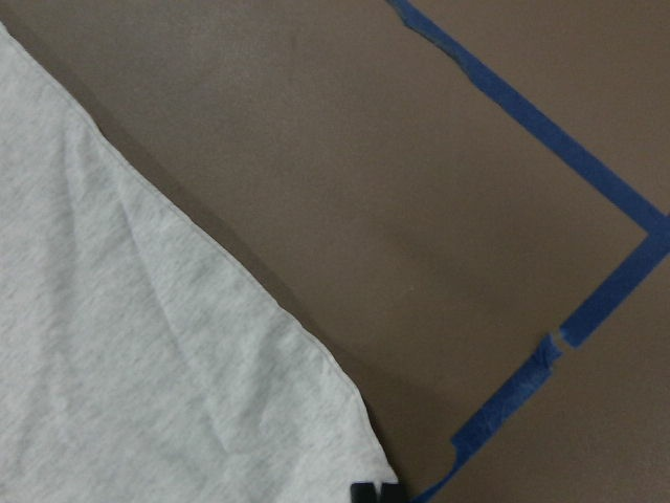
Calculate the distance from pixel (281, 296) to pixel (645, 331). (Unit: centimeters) 14.6 cm or so.
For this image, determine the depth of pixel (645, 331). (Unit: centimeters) Close to 18.9 cm.
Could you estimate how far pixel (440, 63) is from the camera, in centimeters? Somewhere near 21.9 cm.
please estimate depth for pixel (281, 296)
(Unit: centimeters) I'd say 20.8 cm.
